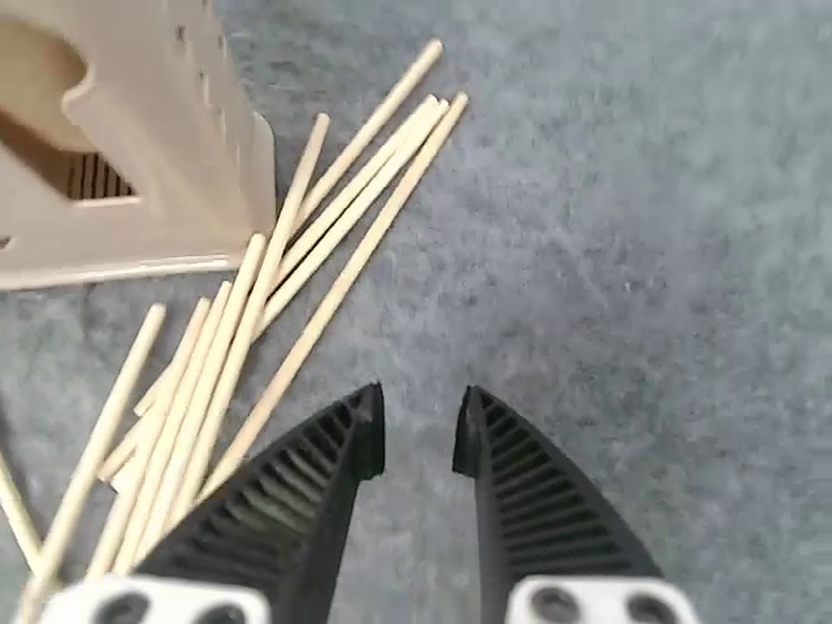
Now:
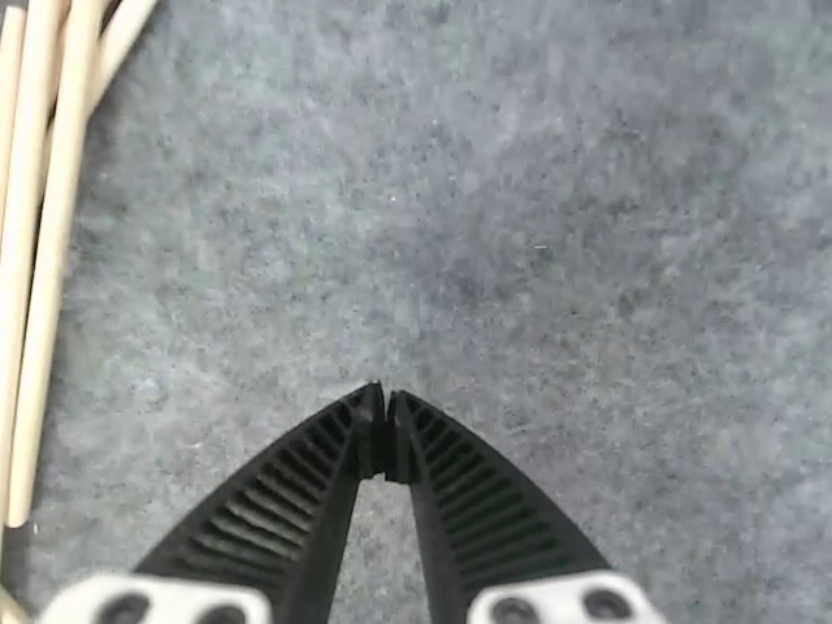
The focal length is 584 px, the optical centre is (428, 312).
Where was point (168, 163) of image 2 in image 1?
[293, 377]
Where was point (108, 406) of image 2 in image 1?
hidden
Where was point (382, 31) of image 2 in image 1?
[436, 309]
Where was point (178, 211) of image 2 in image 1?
[294, 408]
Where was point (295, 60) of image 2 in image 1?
[382, 321]
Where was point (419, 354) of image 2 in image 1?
[447, 519]
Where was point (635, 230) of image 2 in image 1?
[595, 440]
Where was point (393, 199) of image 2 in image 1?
[436, 409]
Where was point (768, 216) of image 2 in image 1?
[683, 436]
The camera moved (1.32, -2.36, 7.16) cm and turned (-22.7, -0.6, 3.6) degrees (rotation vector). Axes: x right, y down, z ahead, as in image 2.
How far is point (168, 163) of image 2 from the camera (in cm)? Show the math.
In image 1: (293, 377)
Lens distortion: small
Without the rotation = (293, 377) rotated by (22.7, 0.6, -3.6) degrees = (292, 150)
Shift in x = 292 − 168 = 124 px
Pixels from centre = 292 − 428 = -136 px
Depth = (focal length × move right − pixels from centre × move ahead) ÷ shift = (584 × 1.32 − (-136) × 7.16) ÷ 124 = (770.88 − (-973.76)) ÷ 124 = 1744.64 ÷ 124 = 14.1 cm
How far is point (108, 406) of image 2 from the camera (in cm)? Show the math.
In image 1: hidden, so can't triangulate
Estimated depth ≈ 14.9 cm
